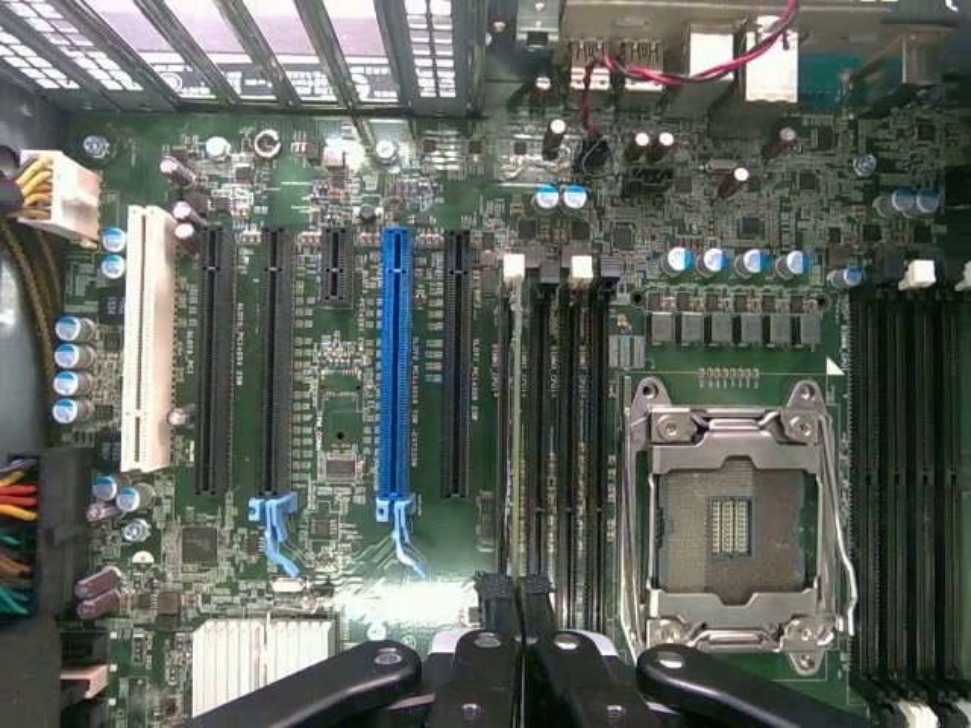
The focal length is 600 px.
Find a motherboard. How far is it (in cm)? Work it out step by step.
Location: (396, 360)
Edge pixels: (58, 421), (851, 410)
Apparent span = √((851 - 58)² + (421 - 410)²) = 793 px
Actual span ≈ 27.4 cm
Distance = focal length × actual span / apparent span = 600 × 27.4 / 793 = 20.7 cm
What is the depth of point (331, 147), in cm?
21.0
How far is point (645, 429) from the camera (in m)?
0.208
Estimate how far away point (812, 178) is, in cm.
21.5
